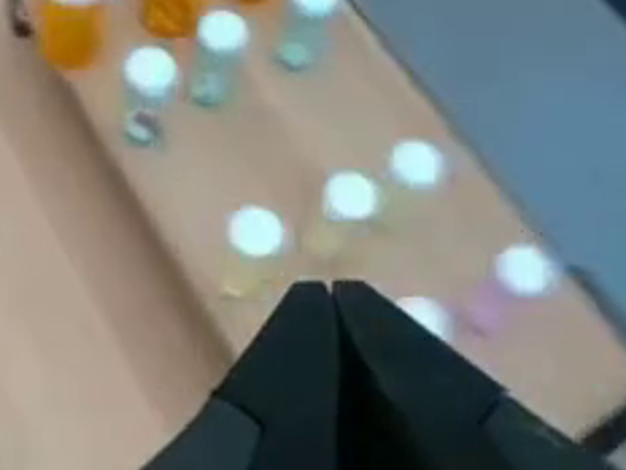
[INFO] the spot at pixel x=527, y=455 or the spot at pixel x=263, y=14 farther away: spot at pixel x=263, y=14
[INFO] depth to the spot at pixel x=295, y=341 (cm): 8.7
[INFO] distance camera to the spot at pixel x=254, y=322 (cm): 46.9
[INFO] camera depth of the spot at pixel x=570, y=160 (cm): 183.9
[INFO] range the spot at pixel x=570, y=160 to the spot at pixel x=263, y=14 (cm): 139.2
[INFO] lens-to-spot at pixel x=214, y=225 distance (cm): 48.9
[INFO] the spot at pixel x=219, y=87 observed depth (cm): 50.9
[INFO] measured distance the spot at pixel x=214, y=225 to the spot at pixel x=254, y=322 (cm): 6.0
